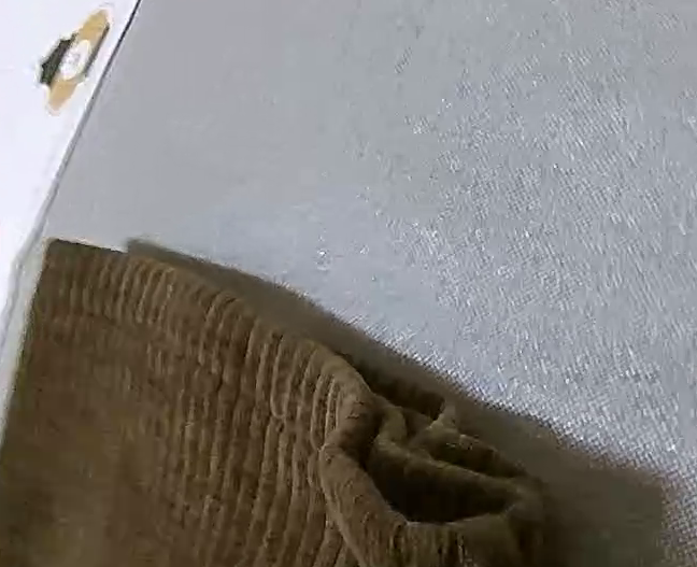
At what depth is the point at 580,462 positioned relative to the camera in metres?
0.158

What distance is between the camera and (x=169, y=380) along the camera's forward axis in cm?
22.5

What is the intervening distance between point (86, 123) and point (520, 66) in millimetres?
232

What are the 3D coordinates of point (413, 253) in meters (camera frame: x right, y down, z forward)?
(0.016, -0.008, 0.205)

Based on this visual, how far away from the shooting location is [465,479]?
0.141m

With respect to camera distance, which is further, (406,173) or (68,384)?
(68,384)

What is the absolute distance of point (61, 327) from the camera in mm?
261

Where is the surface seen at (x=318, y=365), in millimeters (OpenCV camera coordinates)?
(-7, 19, 187)

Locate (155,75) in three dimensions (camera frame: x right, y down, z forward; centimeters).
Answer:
(-8.3, -8.9, 33.1)

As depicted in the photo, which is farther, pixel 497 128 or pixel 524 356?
pixel 497 128

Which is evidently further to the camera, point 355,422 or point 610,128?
point 610,128

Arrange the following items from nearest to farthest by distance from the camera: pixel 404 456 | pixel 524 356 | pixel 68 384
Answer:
pixel 404 456, pixel 524 356, pixel 68 384

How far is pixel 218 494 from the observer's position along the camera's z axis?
192 millimetres

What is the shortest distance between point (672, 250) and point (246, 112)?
0.164m

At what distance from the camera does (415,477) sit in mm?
142

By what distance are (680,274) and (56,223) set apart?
0.922 feet

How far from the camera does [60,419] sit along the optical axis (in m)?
0.254

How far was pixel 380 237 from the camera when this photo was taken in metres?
0.215

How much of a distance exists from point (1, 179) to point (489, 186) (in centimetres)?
32.0

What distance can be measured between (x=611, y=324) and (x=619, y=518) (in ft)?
0.134

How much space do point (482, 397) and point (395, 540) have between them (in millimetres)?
62

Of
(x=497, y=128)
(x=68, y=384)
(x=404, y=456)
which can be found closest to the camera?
(x=404, y=456)

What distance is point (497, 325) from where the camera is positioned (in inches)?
7.15
